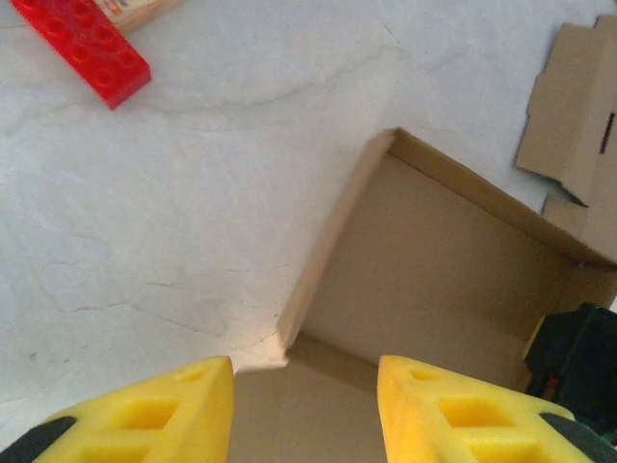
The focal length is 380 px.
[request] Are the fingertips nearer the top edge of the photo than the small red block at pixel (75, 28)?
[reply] no
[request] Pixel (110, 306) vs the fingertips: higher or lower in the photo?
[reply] higher
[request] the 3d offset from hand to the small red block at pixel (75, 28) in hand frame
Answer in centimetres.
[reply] left: 11.9; up: 8.2; forward: 15.5
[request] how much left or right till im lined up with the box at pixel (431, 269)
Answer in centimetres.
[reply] right: 9.5
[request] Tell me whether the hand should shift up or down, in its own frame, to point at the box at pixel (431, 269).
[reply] down
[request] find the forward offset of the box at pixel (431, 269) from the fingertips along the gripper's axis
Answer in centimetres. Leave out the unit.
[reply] 17.3
